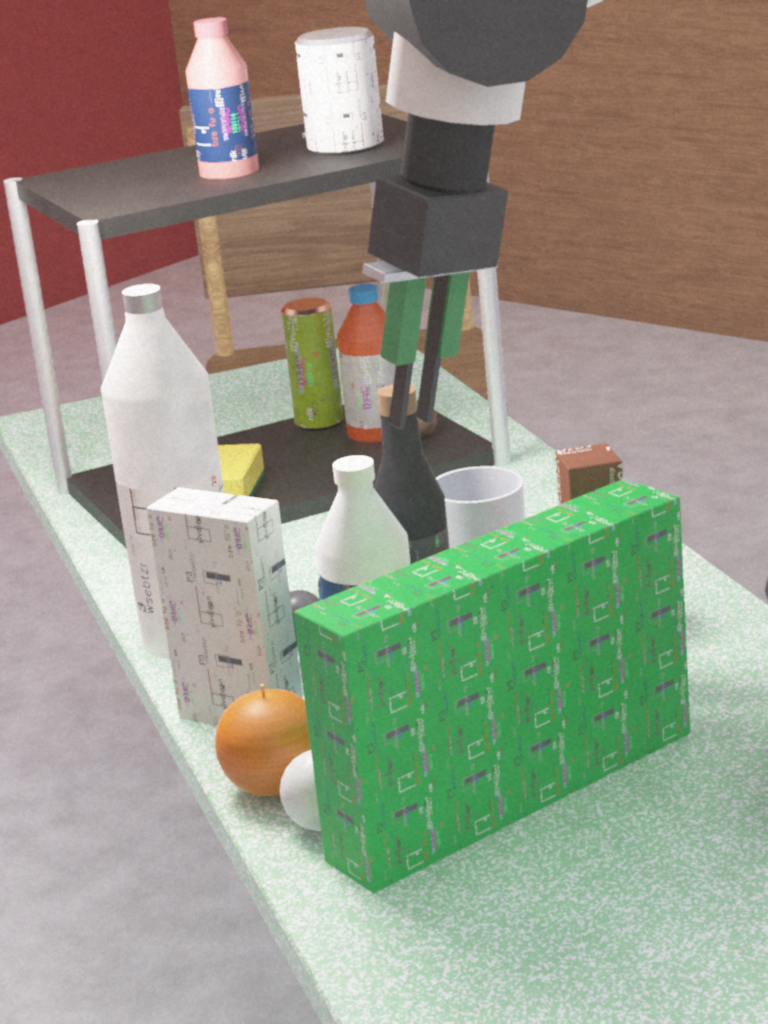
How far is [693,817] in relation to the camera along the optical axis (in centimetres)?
138.0

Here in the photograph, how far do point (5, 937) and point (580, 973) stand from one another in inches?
56.90

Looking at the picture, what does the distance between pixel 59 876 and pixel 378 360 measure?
3.173ft

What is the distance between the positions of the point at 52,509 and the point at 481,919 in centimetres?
88.9

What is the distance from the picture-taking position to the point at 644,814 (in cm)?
139.0

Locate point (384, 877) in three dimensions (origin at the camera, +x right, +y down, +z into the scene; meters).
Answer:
(0.000, 0.244, 1.333)

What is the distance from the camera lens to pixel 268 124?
3.022 meters

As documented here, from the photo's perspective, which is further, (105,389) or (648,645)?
(105,389)

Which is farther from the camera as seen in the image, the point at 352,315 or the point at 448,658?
the point at 352,315

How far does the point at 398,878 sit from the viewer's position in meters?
1.341

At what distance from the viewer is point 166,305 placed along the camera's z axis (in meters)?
5.123

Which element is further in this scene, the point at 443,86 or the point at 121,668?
the point at 121,668

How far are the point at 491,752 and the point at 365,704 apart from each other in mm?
124

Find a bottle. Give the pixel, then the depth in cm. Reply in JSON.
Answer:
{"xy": [363, 363], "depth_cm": 204.8}

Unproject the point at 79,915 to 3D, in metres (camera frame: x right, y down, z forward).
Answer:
(-0.388, 0.514, 2.549)

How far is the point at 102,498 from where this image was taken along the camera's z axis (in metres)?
2.005

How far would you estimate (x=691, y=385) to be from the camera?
13.689 feet

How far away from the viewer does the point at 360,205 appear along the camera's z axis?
3.076 m
